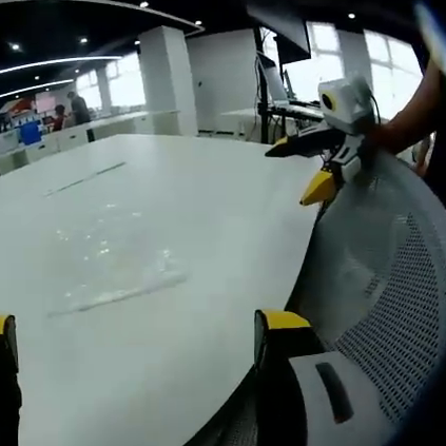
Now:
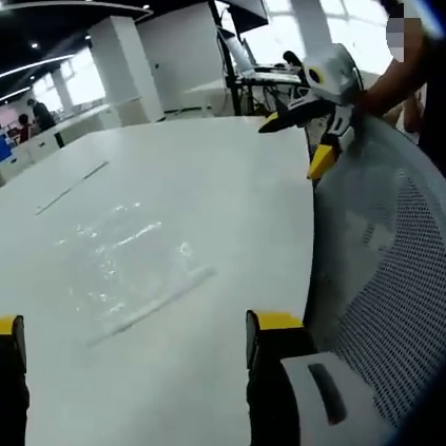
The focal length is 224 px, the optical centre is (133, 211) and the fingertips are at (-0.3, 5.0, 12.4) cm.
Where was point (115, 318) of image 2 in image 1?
[81, 299]
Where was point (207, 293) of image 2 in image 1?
[174, 296]
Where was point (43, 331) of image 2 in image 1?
[16, 299]
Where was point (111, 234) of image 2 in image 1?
[106, 228]
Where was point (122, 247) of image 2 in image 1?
[113, 241]
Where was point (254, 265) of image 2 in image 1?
[229, 279]
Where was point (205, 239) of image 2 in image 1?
[189, 248]
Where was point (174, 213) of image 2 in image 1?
[169, 221]
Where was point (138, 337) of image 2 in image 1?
[100, 320]
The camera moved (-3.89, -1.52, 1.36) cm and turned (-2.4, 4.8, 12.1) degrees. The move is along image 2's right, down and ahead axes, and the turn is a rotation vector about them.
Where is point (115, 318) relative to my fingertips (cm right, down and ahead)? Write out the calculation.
In image 1: (81, 299)
Lens distortion: noticeable, but triangulation still works here
Corrected for the turn = (81, 299) rotated by (2.4, -4.8, -12.1) degrees = (81, 301)
Shift in x = 81 - 115 = -34 px
Pixels from centre = 81 - 133 = -52 px
Depth = (focal length × move right - pixels from centre × move ahead) / shift = (224 × (-3.89) - (-52) × 1.36) / (-34) = (-871.36 - (-70.72)) / (-34) = -800.64 / (-34) = 23.5 cm
Right of the camera ≈ -2.1 cm
Down from the camera ≈ 12.3 cm
From the fingertips = (right, down, depth) - fingertips = (-2.1, 12.3, 23.5) - (-0.3, 5.0, 12.4) = (-1.8, 7.3, 11.1) cm
Is that point where the fingertips would close? no
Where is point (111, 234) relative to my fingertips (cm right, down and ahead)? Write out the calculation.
In image 1: (106, 228)
Lens distortion: small
Corrected for the turn = (106, 228) rotated by (2.4, -4.8, -12.1) degrees = (90, 226)
Shift in x = 90 - 111 = -21 px
Pixels from centre = 90 - 133 = -43 px
Depth = (focal length × move right - pixels from centre × move ahead) / shift = (224 × (-3.89) - (-43) × 1.36) / (-21) = (-871.36 - (-58.48)) / (-21) = -812.88 / (-21) = 38.7 cm
Right of the camera = (x - centre x) × depth / focal length = (111 - 133) × 38.7 / 224 = -3.8 cm
Down from the camera = (y - centre y) × depth / focal length = (234 - 211) × 38.7 / 224 = 4.0 cm
From the fingertips = (right, down, depth) - fingertips = (-3.8, 4.0, 38.7) - (-0.3, 5.0, 12.4) = (-3.5, -1.0, 26.3) cm
Is that point where the fingertips would close? no
